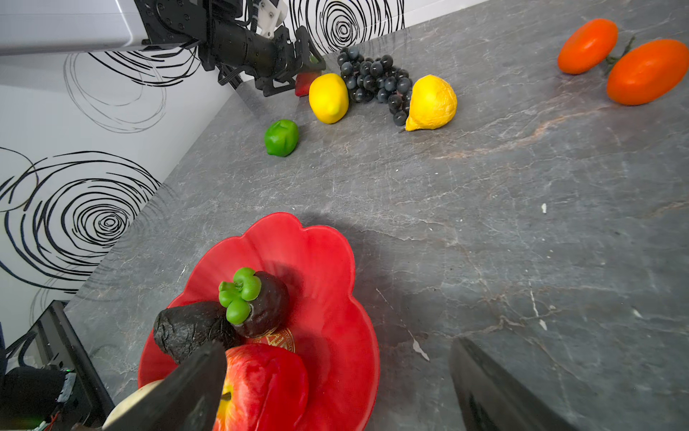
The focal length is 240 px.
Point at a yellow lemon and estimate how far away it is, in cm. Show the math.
Pixel: (434, 97)
Endpoints: (410, 100), (456, 110)
Apparent size = sqrt((456 - 410)^2 + (110 - 100)^2) = 47 px
Physical size ≈ 5.2 cm
Depth = focal length * physical size / apparent size = 240 * 5.2 / 47 = 26.6 cm
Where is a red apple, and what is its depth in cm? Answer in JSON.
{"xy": [266, 380], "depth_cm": 16.6}
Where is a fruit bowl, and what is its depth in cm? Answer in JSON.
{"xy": [305, 255], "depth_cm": 25.4}
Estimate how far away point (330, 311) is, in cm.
23.0
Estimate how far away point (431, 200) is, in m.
0.252
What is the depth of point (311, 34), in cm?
61.9
